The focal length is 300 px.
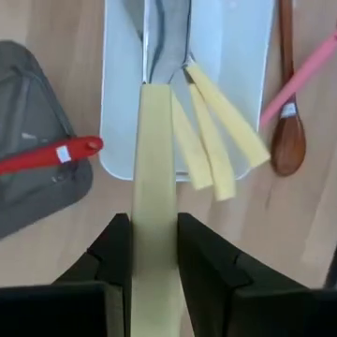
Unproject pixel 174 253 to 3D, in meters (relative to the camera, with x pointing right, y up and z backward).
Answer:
(0.002, -0.027, -0.097)

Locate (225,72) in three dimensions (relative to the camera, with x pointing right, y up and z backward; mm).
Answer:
(58, 102, -333)

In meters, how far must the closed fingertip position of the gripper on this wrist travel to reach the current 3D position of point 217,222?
0.28

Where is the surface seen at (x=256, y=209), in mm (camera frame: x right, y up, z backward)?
(104, -50, -385)

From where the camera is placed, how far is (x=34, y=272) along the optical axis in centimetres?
32.4

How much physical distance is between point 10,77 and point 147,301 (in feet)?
0.92

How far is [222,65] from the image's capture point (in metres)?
0.34

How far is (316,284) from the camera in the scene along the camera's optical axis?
0.43m

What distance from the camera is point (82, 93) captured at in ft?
1.02

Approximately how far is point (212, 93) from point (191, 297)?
215mm

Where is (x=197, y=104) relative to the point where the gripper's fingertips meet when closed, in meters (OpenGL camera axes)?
(0.029, 0.076, -0.159)

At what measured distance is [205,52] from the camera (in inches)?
13.23

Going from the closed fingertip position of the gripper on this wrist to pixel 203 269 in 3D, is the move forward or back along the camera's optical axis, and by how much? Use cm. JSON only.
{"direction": "back", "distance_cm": 3.5}

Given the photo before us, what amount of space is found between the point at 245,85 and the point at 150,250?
240mm

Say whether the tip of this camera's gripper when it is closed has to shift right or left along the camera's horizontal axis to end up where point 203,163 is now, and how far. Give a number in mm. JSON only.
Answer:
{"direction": "right", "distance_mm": 34}

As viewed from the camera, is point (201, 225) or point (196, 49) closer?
point (201, 225)

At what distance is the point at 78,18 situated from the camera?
299 mm

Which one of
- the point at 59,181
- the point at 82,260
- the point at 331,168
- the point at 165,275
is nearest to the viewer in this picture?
the point at 82,260

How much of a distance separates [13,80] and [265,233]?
34.0cm

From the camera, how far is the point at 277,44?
360mm

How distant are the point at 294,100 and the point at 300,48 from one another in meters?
0.06

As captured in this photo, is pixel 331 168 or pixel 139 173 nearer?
pixel 139 173

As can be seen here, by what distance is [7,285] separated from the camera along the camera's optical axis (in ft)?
1.04

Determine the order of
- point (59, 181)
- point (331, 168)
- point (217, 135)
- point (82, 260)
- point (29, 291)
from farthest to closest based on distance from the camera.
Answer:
1. point (331, 168)
2. point (59, 181)
3. point (217, 135)
4. point (82, 260)
5. point (29, 291)

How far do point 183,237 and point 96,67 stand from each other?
0.27m

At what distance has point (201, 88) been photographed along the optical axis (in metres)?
0.27

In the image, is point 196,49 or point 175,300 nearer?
point 175,300
